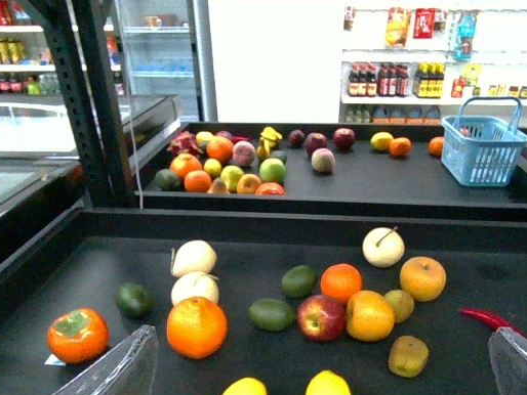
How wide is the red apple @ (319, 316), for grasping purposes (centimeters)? roughly 8.0cm
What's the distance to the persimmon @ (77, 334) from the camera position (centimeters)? 62.6cm, roughly.
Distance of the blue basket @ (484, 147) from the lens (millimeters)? 1231mm.
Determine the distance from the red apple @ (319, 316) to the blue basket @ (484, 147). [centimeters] Straight line: 88.9cm.
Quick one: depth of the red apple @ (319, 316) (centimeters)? Depth: 66.8cm.
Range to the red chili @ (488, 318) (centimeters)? About 72.6cm from the camera.
